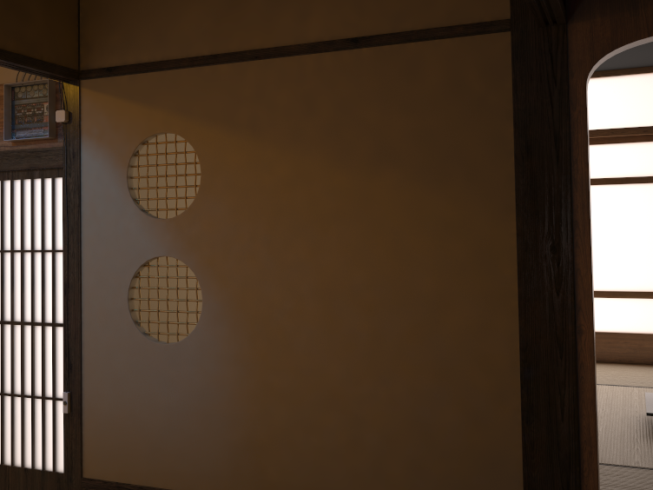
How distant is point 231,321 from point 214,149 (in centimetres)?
80

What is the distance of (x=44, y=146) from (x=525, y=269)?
248 cm

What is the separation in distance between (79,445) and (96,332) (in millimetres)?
575

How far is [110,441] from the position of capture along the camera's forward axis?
382 cm

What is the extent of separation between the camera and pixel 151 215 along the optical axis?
373 cm

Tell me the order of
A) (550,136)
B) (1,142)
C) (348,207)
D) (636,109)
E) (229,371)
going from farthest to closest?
(636,109), (1,142), (229,371), (348,207), (550,136)

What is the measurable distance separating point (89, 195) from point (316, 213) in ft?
4.06

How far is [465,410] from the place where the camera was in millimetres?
3180

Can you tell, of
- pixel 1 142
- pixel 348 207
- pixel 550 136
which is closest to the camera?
pixel 550 136

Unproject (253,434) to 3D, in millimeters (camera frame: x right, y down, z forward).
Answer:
(-334, 857, 3532)

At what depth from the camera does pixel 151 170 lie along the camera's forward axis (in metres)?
4.59

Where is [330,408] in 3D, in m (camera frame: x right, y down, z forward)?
(0.02, 0.71, 3.39)

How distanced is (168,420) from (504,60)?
2.24m

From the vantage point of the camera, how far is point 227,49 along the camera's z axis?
3.53m

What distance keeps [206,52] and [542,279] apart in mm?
1828

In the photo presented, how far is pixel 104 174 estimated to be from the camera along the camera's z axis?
380 centimetres

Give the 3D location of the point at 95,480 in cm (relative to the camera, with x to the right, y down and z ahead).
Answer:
(-115, 116, 385)

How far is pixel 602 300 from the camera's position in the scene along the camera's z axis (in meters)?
10.8

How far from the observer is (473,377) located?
10.4 feet

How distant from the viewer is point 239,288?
3.54m

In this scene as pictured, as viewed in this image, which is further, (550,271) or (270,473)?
(270,473)

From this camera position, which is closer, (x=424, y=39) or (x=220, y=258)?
(x=424, y=39)

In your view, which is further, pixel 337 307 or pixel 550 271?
pixel 337 307
